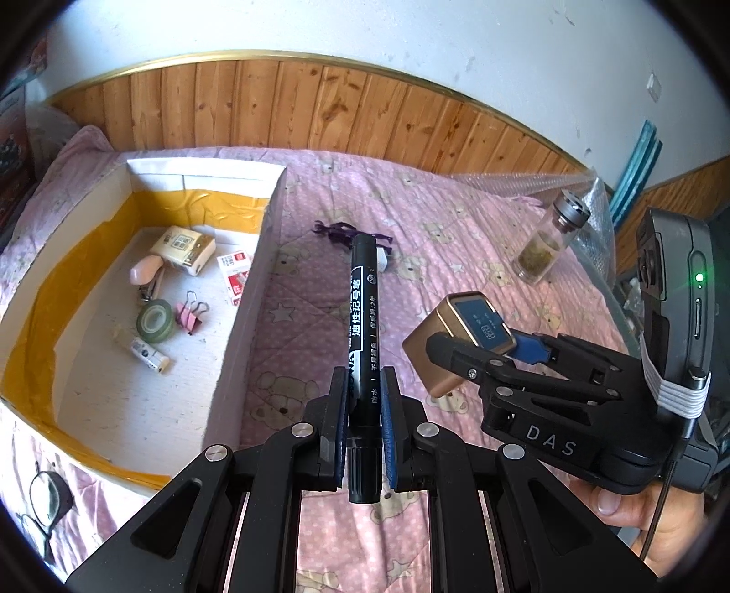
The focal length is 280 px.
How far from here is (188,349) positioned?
9.61 inches

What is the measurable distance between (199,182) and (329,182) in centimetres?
27.7

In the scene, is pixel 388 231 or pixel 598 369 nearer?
pixel 598 369

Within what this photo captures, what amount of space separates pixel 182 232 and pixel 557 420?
1.298ft

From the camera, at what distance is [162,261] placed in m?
0.28

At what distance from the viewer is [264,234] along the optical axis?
0.704ft

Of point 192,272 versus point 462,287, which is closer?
point 192,272

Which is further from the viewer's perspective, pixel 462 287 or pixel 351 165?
pixel 351 165

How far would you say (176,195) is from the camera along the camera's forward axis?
0.28 meters

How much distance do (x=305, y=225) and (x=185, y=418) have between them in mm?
308

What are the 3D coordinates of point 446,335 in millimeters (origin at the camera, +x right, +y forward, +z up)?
(49, 157, -19)

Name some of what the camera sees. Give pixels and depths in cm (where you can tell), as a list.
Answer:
- black marker pen (362, 310): 13.2 cm
- pink binder clip (191, 314): 25.1 cm
- tape roll (156, 322): 23.9 cm
- stapler (147, 273): 24.4 cm
- tin (427, 366): 17.1 cm
- open cardboard box (249, 292)

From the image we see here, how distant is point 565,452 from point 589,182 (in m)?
0.99

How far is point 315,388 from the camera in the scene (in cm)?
25.9

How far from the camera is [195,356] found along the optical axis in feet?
0.80

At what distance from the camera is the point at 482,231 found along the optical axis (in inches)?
20.63

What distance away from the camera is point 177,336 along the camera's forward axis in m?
0.25

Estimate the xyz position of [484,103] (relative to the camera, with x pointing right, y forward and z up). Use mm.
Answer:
(294, 500, 473)
